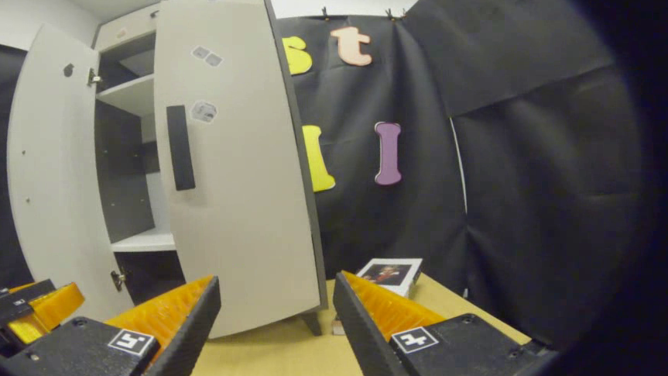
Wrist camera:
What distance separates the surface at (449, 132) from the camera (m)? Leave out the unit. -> 1.015
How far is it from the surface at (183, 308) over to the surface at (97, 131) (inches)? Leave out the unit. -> 26.0
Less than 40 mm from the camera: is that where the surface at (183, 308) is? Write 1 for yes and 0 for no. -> 0
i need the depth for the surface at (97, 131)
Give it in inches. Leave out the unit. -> 16.0
